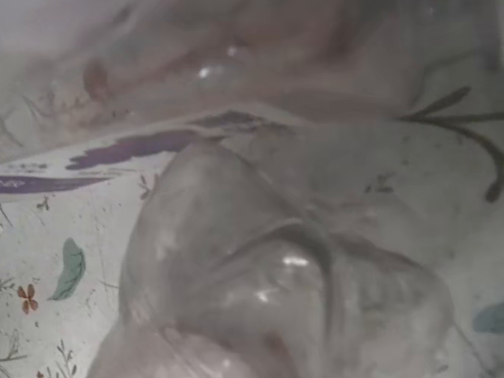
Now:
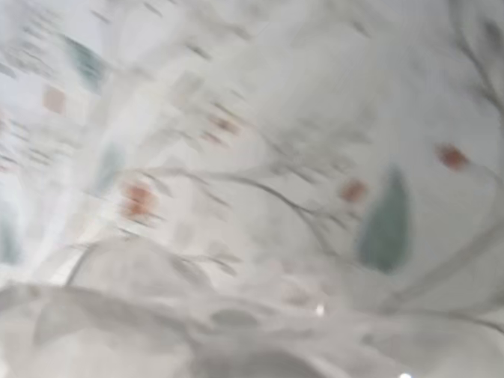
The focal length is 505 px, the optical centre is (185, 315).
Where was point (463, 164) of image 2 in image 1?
out of view
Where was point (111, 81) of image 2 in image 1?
out of view
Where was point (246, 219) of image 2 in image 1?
out of view
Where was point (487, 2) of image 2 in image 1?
out of view
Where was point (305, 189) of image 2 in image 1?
out of view
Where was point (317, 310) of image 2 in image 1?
out of view
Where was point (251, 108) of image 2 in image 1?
out of view
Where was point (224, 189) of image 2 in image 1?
out of view
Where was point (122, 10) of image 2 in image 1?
out of view
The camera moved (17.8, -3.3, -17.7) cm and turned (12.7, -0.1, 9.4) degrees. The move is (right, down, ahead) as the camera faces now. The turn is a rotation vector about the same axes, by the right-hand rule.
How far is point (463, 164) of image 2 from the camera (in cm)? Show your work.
In image 1: out of view, so can't triangulate
Depth: about 15.6 cm
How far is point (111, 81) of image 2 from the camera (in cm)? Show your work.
In image 1: out of view, so can't triangulate
Depth: about 22.4 cm
